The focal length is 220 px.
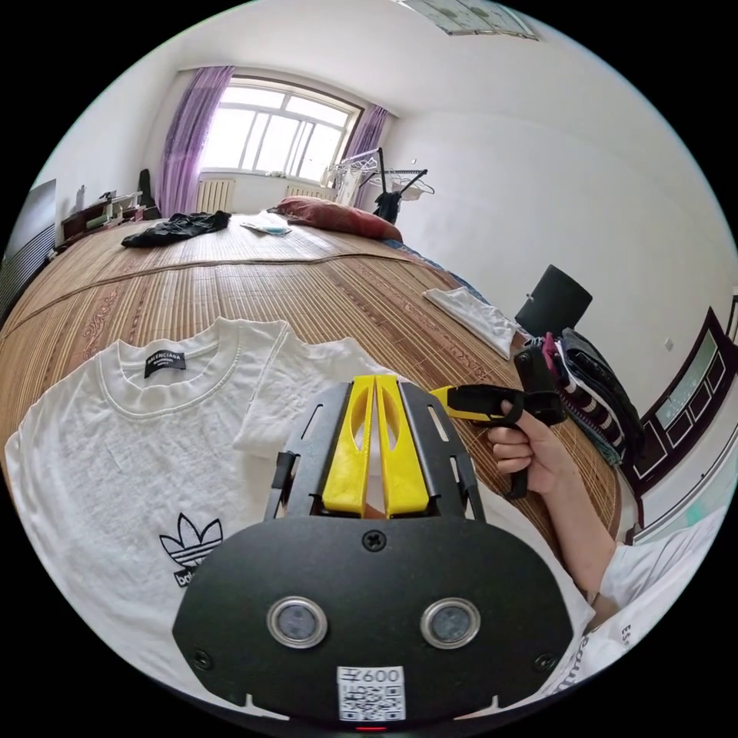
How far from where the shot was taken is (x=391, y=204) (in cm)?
246.7

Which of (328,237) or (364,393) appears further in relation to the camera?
(328,237)

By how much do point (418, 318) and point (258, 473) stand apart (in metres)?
0.519

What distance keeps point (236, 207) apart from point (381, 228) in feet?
11.586

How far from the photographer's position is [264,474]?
0.711 feet

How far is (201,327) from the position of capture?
0.331 metres

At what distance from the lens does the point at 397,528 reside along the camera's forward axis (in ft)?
0.163

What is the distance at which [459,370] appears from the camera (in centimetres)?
48.0

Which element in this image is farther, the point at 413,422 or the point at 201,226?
the point at 201,226

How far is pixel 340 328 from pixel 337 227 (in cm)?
104.2

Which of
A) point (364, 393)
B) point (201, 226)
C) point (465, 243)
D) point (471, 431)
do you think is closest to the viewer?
point (364, 393)

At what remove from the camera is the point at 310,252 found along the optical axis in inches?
29.89

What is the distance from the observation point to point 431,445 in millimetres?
81

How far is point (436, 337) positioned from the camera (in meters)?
0.538

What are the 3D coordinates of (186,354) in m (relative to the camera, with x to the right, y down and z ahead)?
(-0.303, -0.035, 0.277)

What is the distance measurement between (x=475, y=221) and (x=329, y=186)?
2.944 m

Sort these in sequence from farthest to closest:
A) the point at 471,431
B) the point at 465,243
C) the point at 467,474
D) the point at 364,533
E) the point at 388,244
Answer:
the point at 465,243 → the point at 388,244 → the point at 471,431 → the point at 467,474 → the point at 364,533

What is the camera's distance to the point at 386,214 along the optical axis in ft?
8.390

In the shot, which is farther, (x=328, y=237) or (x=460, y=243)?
(x=460, y=243)

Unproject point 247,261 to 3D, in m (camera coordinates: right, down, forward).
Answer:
(-0.388, -0.356, 0.561)

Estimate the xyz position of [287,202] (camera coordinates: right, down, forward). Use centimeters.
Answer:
(-58.1, -118.1, 114.0)

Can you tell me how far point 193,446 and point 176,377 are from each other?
0.390 feet

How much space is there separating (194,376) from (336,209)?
1.332m
